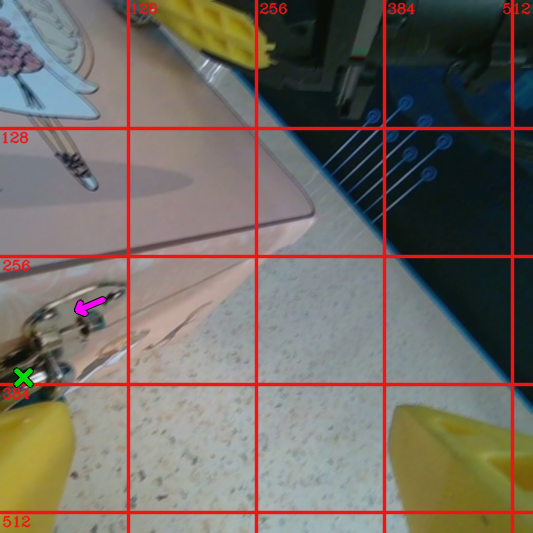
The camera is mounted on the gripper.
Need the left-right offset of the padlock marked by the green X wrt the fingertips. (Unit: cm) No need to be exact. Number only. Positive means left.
4
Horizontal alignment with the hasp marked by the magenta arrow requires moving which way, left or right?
left
